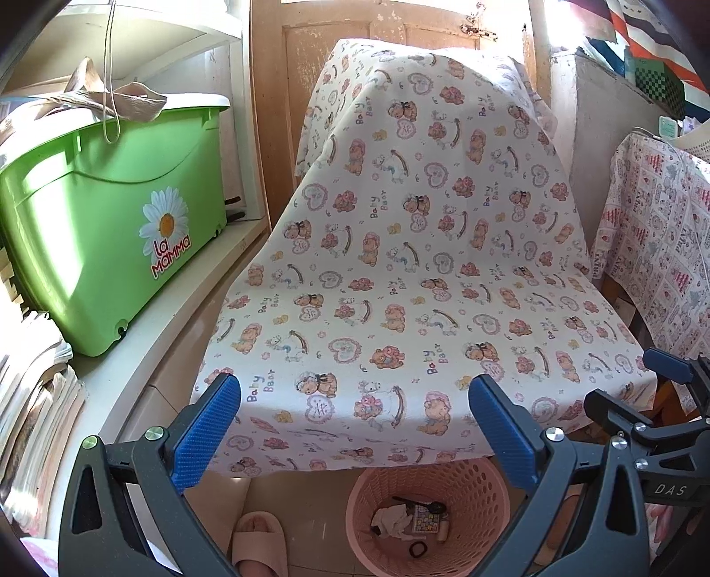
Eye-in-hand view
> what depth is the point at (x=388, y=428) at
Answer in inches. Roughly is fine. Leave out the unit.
8
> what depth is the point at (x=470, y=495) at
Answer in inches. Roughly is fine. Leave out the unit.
14
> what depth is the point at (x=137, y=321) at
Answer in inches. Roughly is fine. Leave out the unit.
11
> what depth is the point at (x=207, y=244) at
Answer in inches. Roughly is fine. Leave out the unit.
18
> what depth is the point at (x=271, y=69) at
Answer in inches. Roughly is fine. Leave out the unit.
19
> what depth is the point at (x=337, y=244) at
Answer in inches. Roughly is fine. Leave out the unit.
15
